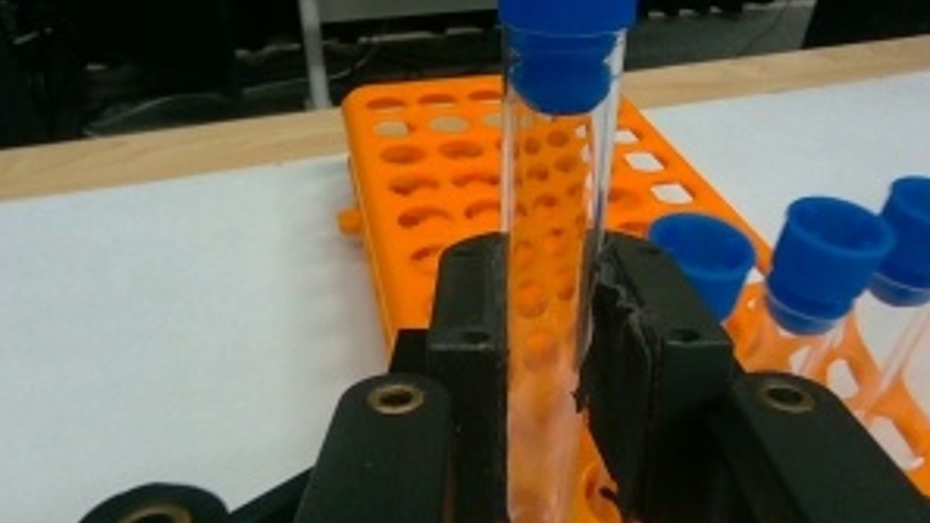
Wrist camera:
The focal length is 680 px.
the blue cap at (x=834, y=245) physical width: 1.4 centimetres
